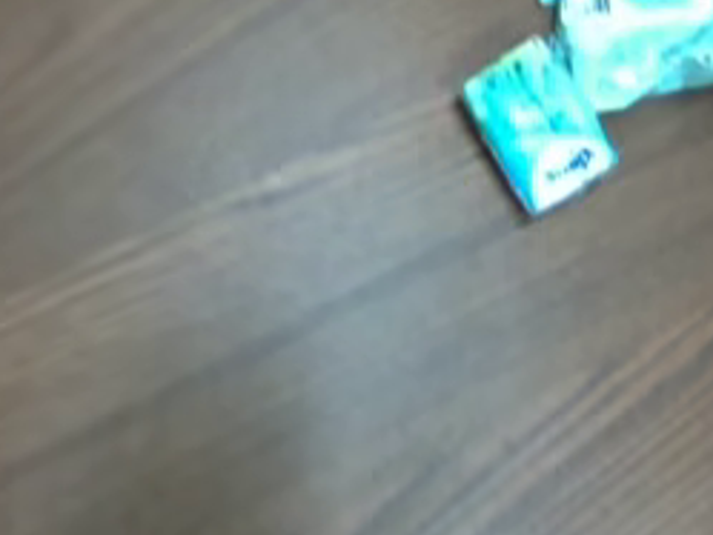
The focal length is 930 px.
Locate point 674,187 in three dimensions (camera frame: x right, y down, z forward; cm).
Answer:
(16.9, -4.3, 49.0)

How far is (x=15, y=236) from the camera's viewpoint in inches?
18.16

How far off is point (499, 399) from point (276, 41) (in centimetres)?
21.7

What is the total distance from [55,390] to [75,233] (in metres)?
0.08

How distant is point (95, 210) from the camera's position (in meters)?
0.47

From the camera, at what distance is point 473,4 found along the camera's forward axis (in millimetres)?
494

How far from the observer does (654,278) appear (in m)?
0.48

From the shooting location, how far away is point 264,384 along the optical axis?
0.46 m

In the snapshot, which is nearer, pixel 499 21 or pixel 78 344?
pixel 78 344

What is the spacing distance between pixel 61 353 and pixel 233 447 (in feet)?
0.31

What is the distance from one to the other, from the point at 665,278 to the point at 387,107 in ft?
0.56

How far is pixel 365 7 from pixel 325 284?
0.492ft

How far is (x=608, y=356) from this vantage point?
47.7 cm

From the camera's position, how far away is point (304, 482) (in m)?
0.46

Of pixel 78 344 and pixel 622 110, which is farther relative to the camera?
pixel 622 110

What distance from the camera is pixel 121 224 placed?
46.6 cm

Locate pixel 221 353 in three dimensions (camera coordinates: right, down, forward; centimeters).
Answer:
(-6.6, 4.1, 46.2)

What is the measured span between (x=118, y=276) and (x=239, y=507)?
0.415 ft

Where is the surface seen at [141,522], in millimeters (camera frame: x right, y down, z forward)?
(-101, 120, 450)

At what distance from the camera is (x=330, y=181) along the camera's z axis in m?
0.48
